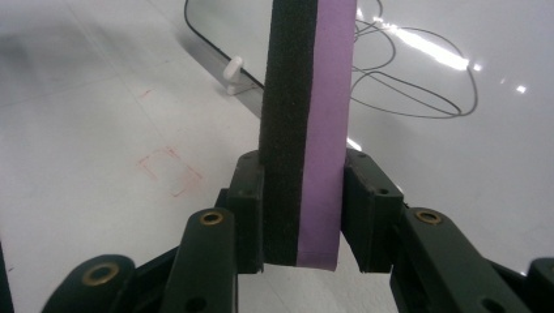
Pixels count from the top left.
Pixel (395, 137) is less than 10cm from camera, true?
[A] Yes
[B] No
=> [B] No
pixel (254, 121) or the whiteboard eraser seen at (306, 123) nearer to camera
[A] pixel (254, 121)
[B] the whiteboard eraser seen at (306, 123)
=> [B] the whiteboard eraser seen at (306, 123)
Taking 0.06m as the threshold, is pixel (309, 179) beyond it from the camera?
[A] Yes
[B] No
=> [A] Yes
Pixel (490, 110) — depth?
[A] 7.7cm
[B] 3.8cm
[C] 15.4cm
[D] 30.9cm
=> [C] 15.4cm
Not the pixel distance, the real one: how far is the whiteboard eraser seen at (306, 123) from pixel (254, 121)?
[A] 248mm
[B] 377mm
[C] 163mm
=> [C] 163mm
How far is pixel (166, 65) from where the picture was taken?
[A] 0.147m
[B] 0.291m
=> [B] 0.291m
